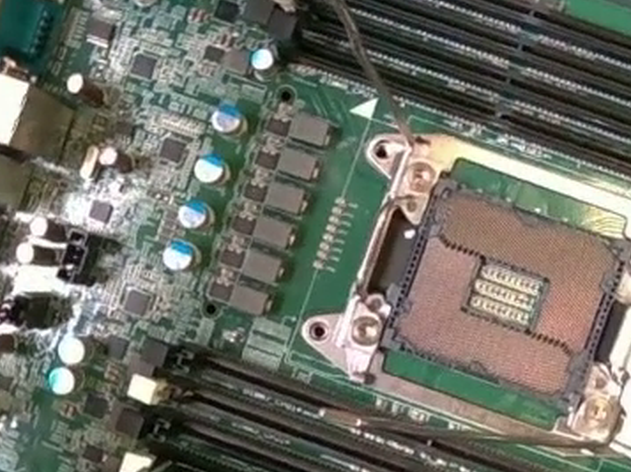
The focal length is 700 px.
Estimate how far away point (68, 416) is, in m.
0.209
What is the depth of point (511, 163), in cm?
20.2
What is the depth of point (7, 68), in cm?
20.1
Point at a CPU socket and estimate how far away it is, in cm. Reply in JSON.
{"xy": [501, 294], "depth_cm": 20.3}
